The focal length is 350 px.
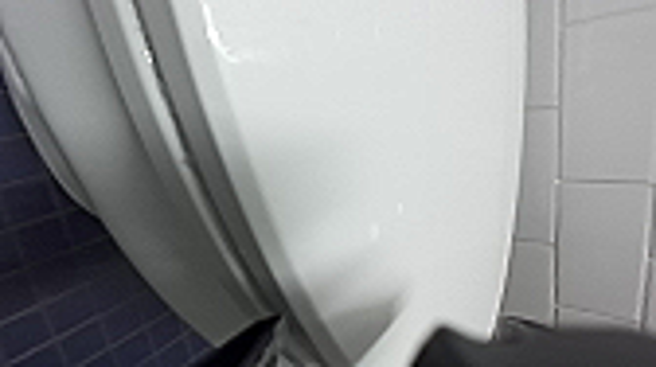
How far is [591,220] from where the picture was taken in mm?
371

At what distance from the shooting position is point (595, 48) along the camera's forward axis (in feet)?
1.101

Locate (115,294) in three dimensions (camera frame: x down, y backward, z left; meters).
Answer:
(0.144, -0.492, 0.292)

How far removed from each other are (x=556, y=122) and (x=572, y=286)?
0.188 metres

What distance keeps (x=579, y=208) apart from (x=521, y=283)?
11.5cm

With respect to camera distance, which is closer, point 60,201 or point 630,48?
point 630,48

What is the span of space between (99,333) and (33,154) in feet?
0.820

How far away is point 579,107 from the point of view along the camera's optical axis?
0.354 meters

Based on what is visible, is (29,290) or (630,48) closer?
(630,48)

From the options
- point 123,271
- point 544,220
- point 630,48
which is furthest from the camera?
point 123,271

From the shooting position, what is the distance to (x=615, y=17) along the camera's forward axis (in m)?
0.322

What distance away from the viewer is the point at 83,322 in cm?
46.3

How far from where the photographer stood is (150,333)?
53.0 centimetres

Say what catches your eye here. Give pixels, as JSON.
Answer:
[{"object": "glossy lid", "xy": [372, 146]}]

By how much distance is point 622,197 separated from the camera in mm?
349

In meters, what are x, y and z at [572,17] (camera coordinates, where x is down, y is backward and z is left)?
(-0.172, -0.342, -0.244)

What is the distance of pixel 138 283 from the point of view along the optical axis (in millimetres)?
518

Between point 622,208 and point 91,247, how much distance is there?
62.6 centimetres
